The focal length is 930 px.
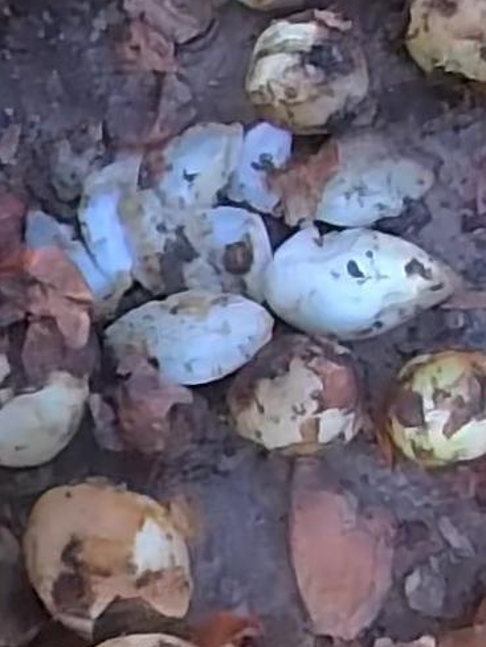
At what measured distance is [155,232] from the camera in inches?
17.35

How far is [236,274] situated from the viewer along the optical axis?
1.434ft

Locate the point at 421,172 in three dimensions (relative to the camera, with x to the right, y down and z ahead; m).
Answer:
(0.087, -0.073, 0.457)

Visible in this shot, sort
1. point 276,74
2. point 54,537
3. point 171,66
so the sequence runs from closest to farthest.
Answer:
point 54,537 → point 276,74 → point 171,66

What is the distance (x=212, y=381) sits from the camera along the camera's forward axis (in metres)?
0.418

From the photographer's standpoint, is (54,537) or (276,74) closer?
(54,537)

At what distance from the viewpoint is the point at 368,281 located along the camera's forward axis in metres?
0.409

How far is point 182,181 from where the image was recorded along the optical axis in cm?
44.1

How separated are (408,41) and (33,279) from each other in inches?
8.01

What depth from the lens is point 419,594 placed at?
16.01 inches

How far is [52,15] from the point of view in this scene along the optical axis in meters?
0.473

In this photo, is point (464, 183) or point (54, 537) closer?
point (54, 537)

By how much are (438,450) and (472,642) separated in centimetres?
7.8

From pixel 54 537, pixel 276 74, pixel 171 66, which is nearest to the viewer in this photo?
pixel 54 537

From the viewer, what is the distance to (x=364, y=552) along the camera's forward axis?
16.08 inches

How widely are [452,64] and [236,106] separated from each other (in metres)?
0.106

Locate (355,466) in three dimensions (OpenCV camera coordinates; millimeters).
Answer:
(52, 66, 429)

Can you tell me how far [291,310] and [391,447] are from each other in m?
0.075

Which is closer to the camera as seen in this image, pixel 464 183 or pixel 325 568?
pixel 325 568

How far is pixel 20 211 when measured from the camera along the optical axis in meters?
0.439

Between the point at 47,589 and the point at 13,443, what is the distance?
6.1 centimetres

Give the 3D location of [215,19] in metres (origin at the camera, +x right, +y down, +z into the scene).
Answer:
(-0.014, -0.152, 0.471)

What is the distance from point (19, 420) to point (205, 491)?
93mm
